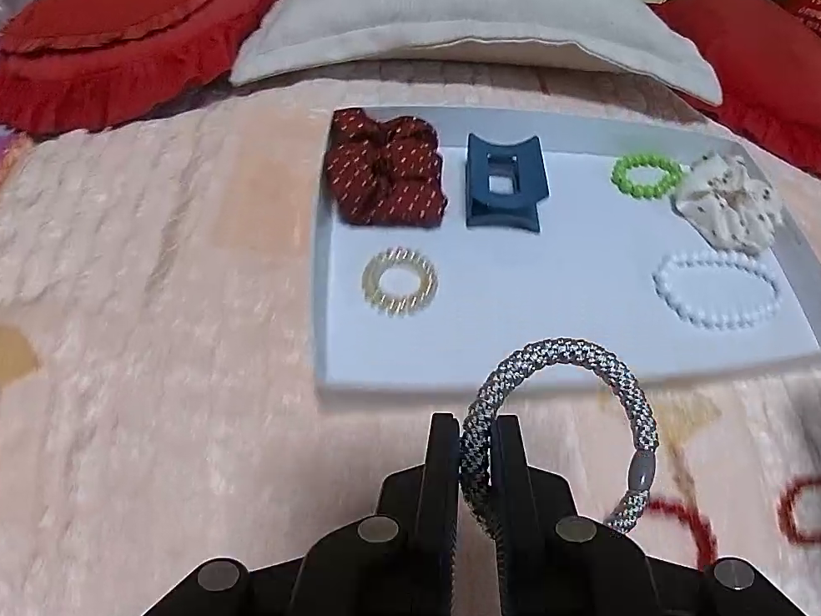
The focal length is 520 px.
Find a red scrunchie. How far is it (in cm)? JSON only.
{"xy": [385, 178], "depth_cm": 30.6}
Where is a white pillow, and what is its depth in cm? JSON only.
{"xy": [466, 5], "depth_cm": 36.4}
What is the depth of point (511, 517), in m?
0.081
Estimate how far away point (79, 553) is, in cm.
16.9
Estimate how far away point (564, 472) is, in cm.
23.6
